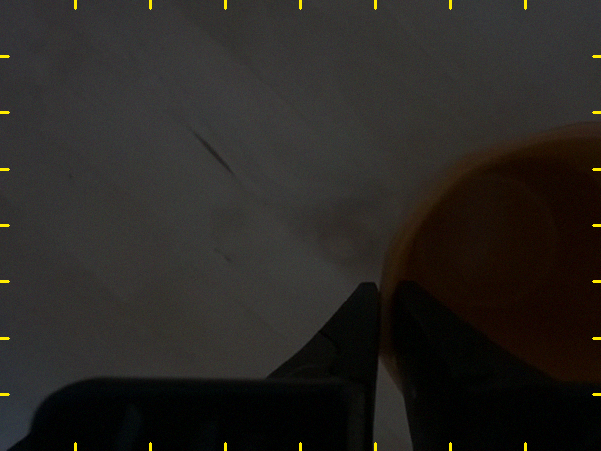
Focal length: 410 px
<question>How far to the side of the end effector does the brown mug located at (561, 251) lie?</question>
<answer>right: 74 mm</answer>
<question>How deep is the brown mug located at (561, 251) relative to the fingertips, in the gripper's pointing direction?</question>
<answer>around 52 mm</answer>
